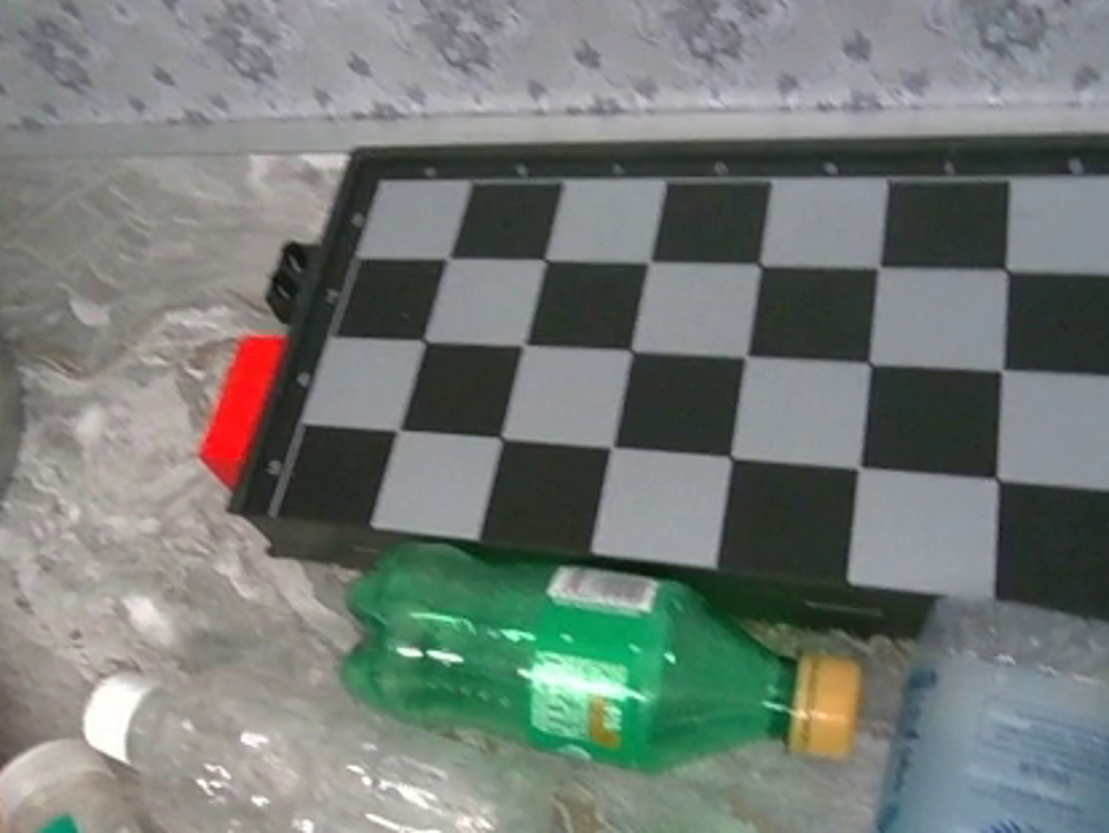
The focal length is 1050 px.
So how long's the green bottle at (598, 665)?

Measured along its longest side, the green bottle at (598, 665) is about 15.2 centimetres.

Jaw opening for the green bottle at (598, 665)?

A grasp on the green bottle at (598, 665) requires a jaw opening of about 5.6 centimetres.

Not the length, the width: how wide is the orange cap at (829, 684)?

Edge to edge, the orange cap at (829, 684) spans 1.8 centimetres.

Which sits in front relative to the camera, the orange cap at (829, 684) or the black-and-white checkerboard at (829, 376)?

Of the two, the orange cap at (829, 684) and the black-and-white checkerboard at (829, 376), the one nearest the camera is the orange cap.

